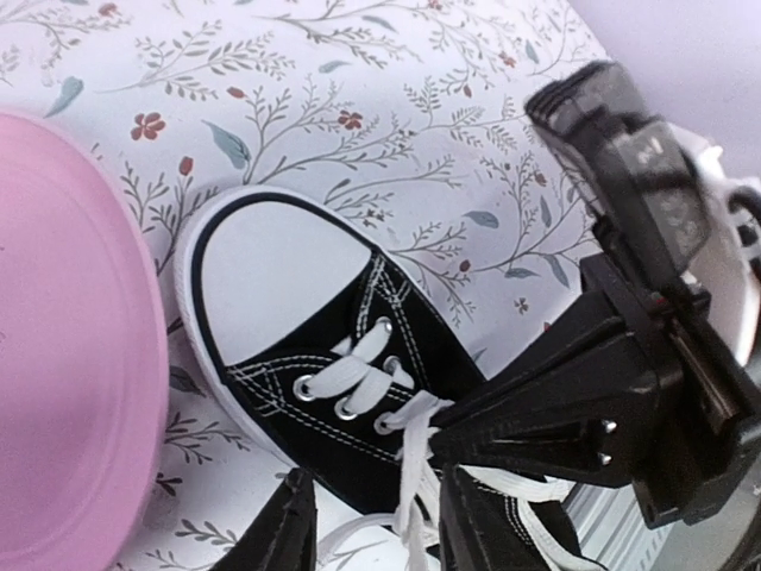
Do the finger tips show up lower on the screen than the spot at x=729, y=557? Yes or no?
no
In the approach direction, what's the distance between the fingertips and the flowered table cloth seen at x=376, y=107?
174 mm
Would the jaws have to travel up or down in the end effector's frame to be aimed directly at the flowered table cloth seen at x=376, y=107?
up
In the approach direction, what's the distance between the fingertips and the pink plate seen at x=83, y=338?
39 mm
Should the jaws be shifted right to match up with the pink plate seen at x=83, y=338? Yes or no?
no
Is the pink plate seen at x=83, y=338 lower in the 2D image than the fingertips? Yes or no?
no
